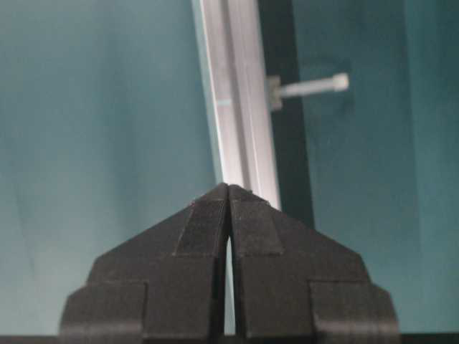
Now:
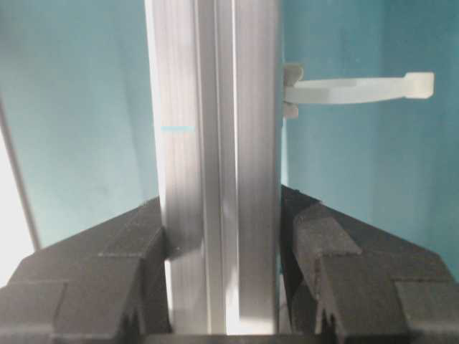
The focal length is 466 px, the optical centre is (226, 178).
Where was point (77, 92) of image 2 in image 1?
out of view
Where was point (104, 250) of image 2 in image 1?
on the gripper
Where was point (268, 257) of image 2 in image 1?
moved
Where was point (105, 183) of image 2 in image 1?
out of view
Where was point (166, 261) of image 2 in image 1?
moved
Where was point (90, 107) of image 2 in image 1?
out of view
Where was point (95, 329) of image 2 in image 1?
on the gripper
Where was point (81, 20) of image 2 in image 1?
out of view
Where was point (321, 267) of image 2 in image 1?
on the gripper
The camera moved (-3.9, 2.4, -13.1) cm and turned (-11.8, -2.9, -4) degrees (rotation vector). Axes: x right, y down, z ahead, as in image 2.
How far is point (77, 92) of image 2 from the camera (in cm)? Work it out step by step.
Match in image 1: out of view, so can't triangulate
Depth ≈ 42.3 cm
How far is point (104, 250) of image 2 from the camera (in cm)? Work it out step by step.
Match in image 1: it moves with the camera, so can't triangulate
Depth ≈ 9.5 cm
